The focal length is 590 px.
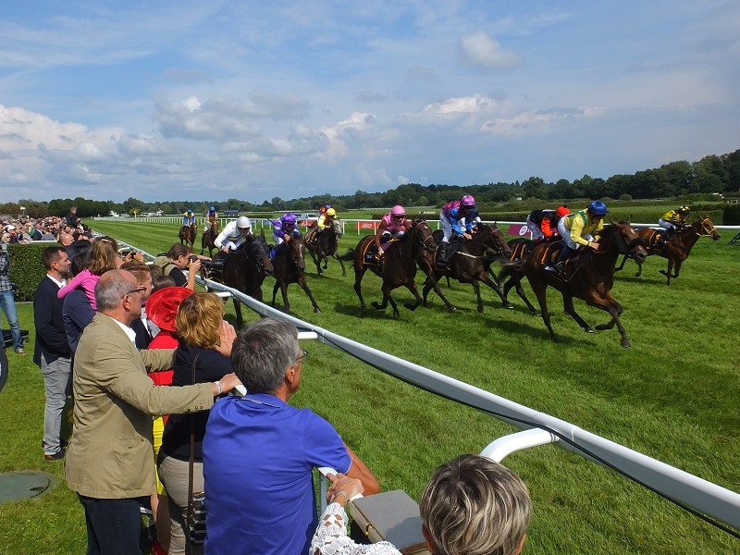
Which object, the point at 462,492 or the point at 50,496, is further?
the point at 50,496

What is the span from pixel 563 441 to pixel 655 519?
272 cm

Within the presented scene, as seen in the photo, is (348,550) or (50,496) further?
(50,496)

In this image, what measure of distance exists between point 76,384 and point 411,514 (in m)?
1.68

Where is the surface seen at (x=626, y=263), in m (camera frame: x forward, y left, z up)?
(15.18, -6.52, 0.36)

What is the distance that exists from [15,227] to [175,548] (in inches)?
952

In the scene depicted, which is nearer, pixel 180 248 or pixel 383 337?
pixel 180 248

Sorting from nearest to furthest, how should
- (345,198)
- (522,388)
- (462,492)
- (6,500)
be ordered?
(462,492) < (6,500) < (522,388) < (345,198)

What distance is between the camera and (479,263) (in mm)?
10863

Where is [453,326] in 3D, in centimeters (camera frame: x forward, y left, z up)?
(970, -137, -81)

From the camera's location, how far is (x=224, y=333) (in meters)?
2.82

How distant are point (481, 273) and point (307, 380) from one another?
4.85m

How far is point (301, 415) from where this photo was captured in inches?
71.9

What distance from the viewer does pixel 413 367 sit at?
2247 millimetres

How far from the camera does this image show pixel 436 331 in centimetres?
953

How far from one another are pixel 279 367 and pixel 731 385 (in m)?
6.02

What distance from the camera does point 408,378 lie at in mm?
2305

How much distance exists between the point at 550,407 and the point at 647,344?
9.72 feet

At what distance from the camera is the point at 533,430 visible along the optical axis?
1632 millimetres

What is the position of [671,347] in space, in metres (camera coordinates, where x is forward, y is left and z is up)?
(7.80, -3.93, -0.92)

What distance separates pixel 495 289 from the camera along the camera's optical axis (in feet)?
37.6

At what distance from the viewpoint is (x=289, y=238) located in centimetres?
1136

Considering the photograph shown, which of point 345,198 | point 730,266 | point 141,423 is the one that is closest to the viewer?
point 141,423
